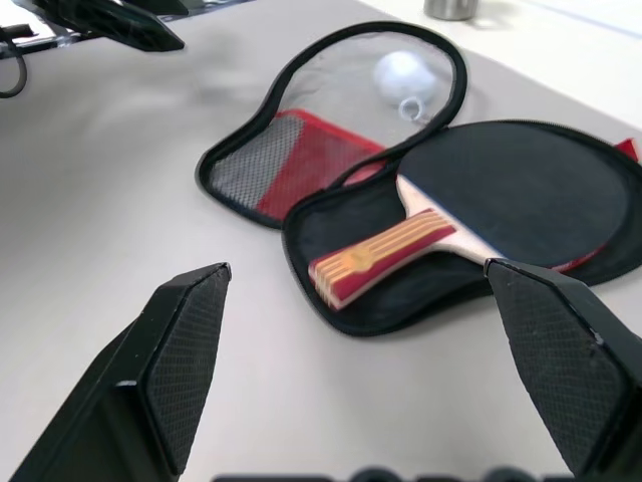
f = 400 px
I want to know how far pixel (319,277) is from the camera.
About 20.7 centimetres.
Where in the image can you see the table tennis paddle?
(471,206)
